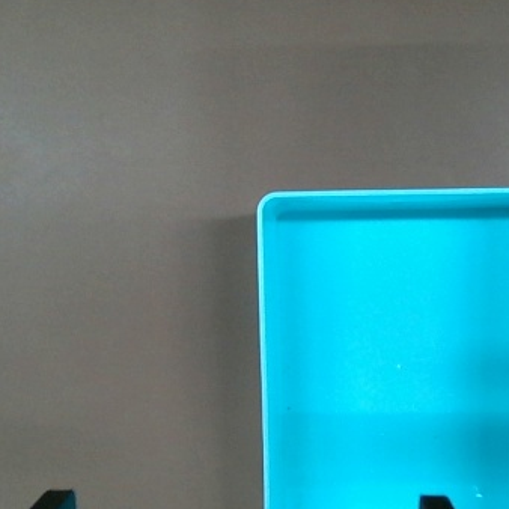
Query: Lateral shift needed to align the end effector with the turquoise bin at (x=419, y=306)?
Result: 5.2 inches right
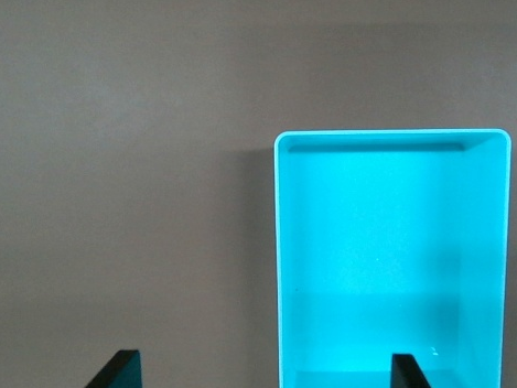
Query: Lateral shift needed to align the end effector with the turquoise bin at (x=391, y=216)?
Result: 5.2 inches right
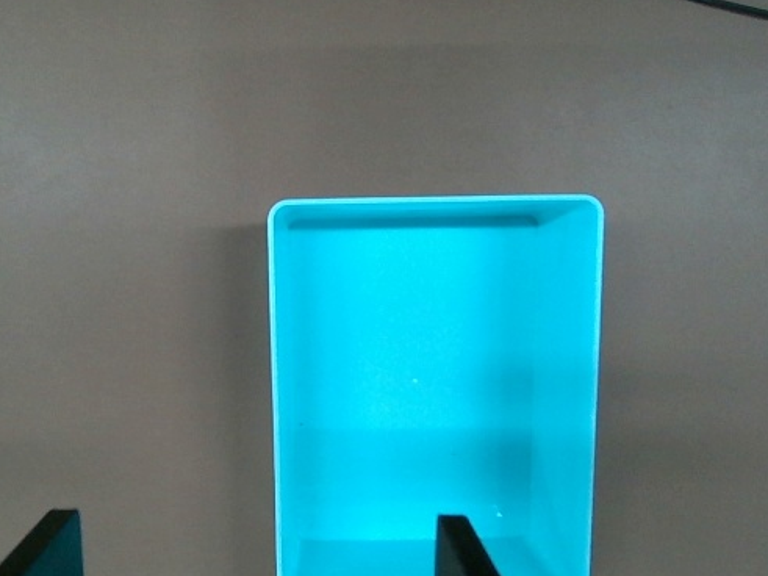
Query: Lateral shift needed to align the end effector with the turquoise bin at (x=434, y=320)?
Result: 5.1 inches right
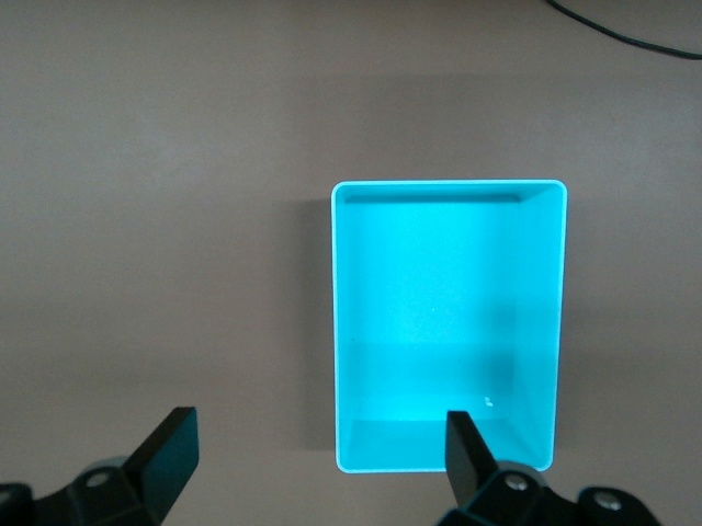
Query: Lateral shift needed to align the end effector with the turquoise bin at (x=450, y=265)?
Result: 5.4 inches right
